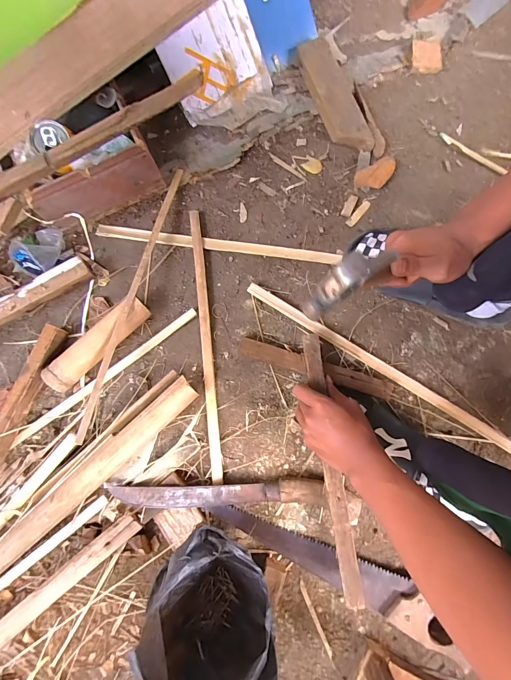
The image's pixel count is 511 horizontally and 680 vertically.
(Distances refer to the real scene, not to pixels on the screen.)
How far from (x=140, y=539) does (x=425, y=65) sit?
3.213ft

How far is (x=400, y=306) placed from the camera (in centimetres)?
53.2

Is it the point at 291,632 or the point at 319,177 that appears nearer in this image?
the point at 291,632

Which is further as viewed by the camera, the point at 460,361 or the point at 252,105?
the point at 252,105

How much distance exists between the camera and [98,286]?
550 mm

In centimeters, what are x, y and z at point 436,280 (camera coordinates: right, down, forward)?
(19.6, -6.5, 34.6)

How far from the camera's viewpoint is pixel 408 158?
0.587 m

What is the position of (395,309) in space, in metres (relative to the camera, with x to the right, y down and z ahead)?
(0.234, -0.052, 0.533)

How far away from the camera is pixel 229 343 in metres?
0.530

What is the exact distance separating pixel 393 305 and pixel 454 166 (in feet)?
0.989

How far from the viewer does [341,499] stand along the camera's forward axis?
1.411 feet

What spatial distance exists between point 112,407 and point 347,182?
1.867 ft

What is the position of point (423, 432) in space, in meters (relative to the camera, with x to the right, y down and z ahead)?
(0.255, 0.141, 0.484)

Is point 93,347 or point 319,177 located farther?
point 319,177

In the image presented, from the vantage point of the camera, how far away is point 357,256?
0.277 meters

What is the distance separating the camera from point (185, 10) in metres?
0.427

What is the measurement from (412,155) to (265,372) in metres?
0.486

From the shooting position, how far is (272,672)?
36.2 cm

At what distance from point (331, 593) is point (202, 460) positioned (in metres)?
0.265

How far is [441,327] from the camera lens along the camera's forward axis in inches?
20.82

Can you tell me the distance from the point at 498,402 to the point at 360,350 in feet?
0.739
